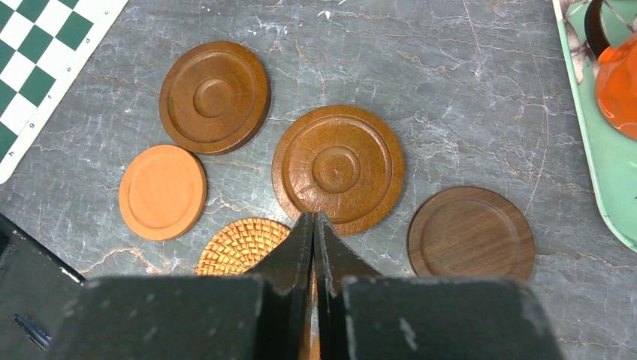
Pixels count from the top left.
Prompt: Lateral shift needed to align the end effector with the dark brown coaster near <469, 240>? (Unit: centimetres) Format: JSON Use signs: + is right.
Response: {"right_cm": 11.6}

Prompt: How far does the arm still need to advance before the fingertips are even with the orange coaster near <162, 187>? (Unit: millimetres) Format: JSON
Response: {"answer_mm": 104}

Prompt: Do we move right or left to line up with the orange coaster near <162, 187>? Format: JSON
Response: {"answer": "left"}

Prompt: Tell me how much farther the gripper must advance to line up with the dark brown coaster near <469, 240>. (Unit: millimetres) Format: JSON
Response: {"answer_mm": 38}

